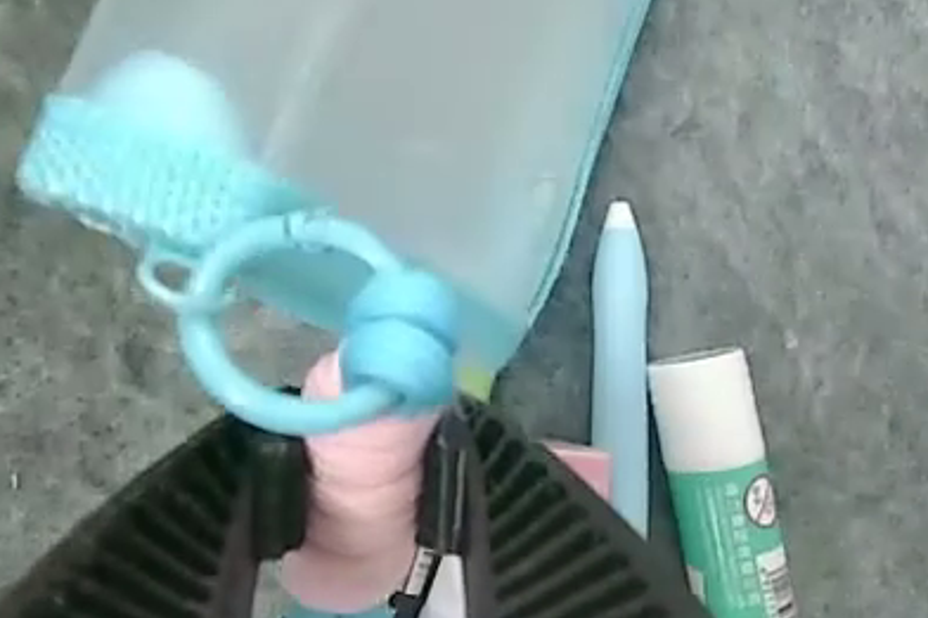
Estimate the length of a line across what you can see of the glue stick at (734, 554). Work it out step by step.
Real span: about 1.9 cm
Endpoints: (688, 564), (785, 544)
Apparent span = sqrt((785 - 688)^2 + (564 - 544)^2) = 99 px
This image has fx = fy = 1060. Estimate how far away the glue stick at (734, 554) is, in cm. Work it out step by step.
Distance from the camera = focal length * real span / apparent span = 1060 * 1.9 / 99 = 20.3 cm
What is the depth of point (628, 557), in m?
0.100
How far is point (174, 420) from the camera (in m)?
0.205
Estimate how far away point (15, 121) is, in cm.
20.6
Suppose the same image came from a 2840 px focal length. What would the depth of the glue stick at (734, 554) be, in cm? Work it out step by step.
Distance from the camera = focal length * real span / apparent span = 2840 * 1.9 / 99 = 54.5 cm
